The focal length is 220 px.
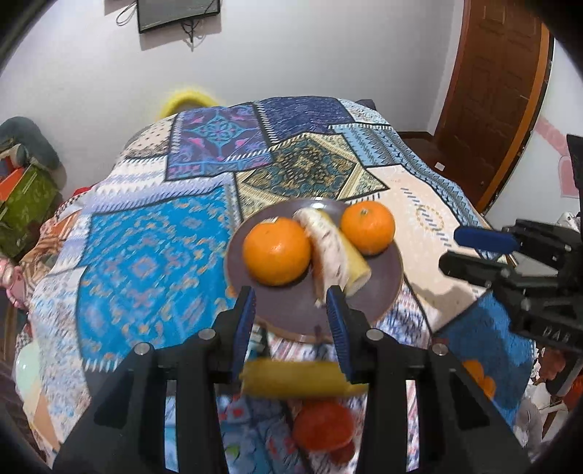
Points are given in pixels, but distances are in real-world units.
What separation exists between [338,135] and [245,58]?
0.91m

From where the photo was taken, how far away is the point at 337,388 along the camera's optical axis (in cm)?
14.4

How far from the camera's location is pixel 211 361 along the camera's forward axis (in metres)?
0.07

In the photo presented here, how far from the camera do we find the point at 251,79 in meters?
1.00

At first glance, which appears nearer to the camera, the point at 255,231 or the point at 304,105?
the point at 255,231

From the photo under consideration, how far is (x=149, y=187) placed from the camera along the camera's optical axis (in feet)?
1.05

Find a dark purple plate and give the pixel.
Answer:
(383,291)

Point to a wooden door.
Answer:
[495,91]

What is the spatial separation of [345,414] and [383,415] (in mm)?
128

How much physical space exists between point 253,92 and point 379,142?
3.137ft

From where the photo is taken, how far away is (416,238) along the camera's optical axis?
0.28 m

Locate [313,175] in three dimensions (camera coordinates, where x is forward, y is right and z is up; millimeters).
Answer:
(358, 34, 98)

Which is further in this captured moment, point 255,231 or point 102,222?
point 102,222

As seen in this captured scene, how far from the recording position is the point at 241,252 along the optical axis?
24.3cm

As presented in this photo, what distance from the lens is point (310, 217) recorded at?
219mm

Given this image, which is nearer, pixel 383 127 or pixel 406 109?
pixel 383 127

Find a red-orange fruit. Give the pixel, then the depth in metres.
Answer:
(323, 424), 0.120 metres

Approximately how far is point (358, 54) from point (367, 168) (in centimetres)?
124.2

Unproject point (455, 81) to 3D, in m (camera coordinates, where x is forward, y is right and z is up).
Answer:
(1.199, 1.412, 1.331)

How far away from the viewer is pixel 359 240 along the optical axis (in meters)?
0.23

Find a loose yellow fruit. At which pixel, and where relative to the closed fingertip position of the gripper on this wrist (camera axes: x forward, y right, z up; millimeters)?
[295, 377], offset (20, 2, -77)
